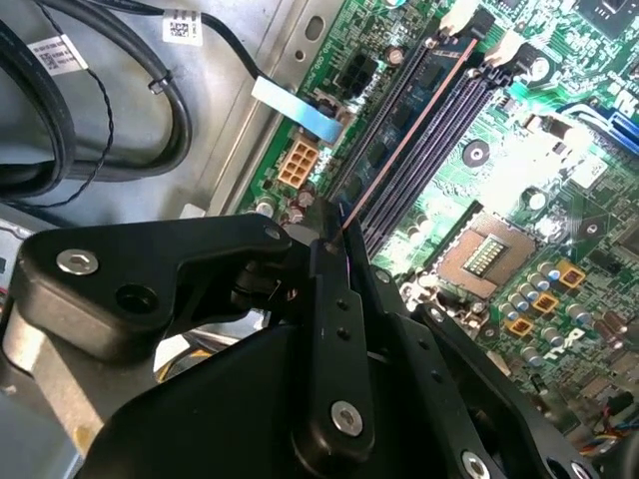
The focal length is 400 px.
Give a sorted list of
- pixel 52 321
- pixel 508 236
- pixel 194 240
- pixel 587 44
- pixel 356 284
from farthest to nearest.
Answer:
pixel 508 236 → pixel 587 44 → pixel 356 284 → pixel 194 240 → pixel 52 321

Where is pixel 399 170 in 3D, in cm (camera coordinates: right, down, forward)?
(3.5, -2.9, 16.9)

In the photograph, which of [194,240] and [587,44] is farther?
[587,44]

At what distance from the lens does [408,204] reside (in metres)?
0.177

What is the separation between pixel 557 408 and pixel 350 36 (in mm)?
246

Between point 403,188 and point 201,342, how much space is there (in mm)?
137

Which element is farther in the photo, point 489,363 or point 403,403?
point 489,363

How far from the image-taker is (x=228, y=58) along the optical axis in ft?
0.542

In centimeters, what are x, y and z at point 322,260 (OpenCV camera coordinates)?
(0.1, 0.6, 11.2)

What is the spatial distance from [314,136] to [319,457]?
12.3 cm

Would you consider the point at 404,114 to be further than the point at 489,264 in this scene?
No

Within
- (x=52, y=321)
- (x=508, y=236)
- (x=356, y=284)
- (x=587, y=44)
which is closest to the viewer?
(x=52, y=321)

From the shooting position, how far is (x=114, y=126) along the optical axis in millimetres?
177

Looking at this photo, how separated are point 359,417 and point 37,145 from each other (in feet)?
0.617

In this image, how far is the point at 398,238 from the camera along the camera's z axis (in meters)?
0.191

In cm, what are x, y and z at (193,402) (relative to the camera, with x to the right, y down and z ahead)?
(-2.0, 2.6, 6.1)

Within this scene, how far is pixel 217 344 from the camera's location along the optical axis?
22.2 cm

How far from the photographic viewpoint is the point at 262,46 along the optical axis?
163 mm

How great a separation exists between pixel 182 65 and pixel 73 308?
0.442 ft

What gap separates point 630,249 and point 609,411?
9.8 centimetres

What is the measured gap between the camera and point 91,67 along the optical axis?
16.3 centimetres

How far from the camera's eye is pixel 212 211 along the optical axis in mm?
191

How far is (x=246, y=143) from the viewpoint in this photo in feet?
0.585
